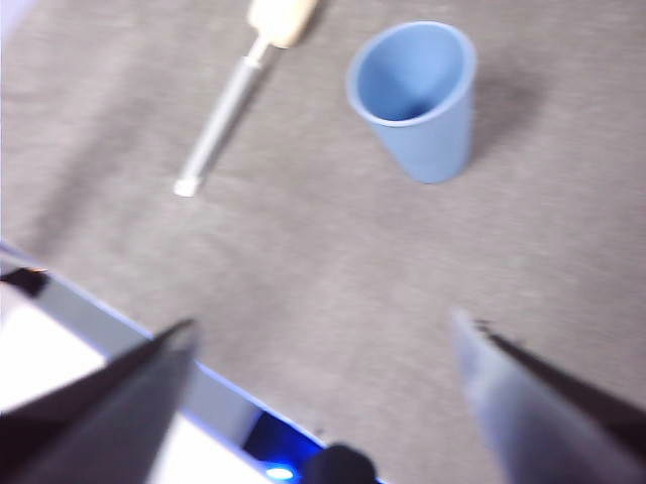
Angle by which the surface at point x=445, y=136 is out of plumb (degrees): 7
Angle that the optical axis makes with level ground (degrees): 60
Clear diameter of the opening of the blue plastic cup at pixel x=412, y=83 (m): 0.08
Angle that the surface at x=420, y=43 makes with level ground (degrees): 85
